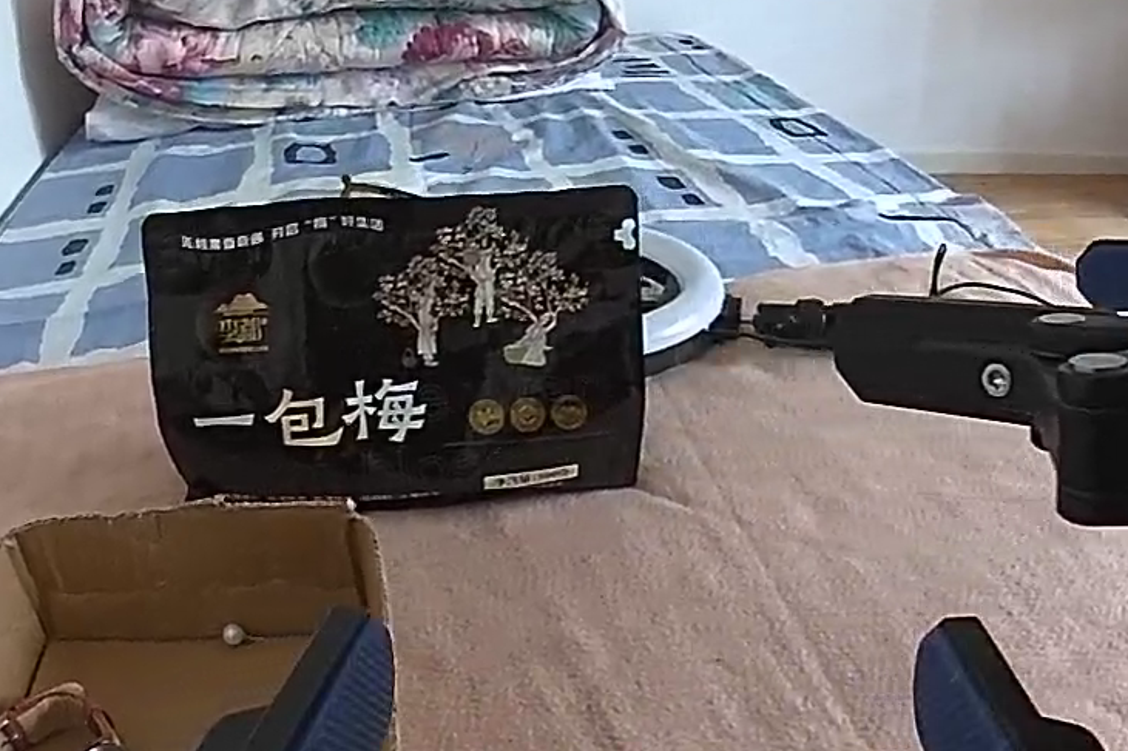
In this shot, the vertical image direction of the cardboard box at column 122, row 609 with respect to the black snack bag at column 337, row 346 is down.
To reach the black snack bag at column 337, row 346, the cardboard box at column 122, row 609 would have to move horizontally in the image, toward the right.
